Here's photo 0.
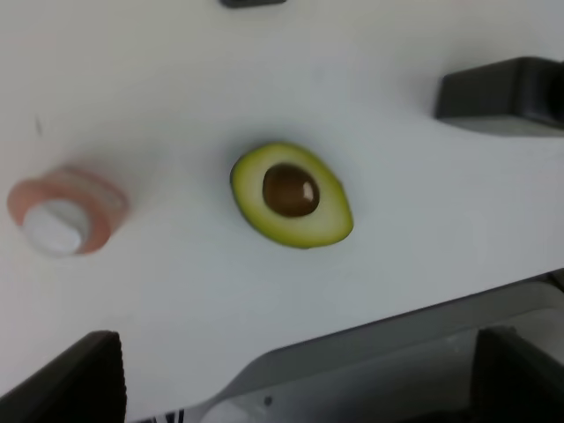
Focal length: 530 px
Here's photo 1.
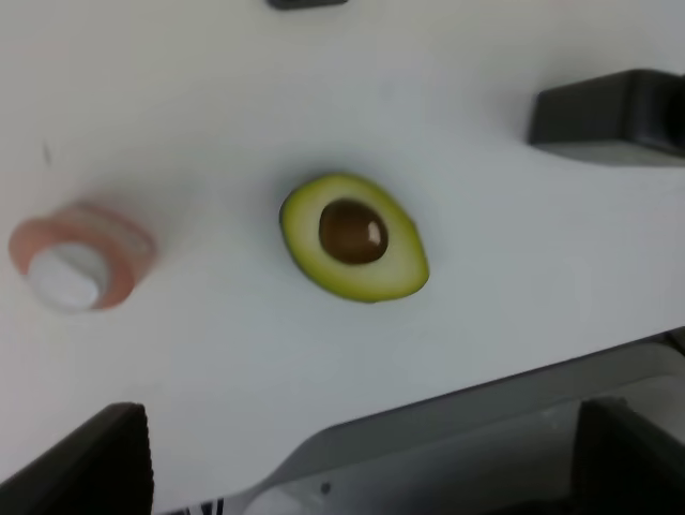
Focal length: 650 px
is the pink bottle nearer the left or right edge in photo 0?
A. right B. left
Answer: B
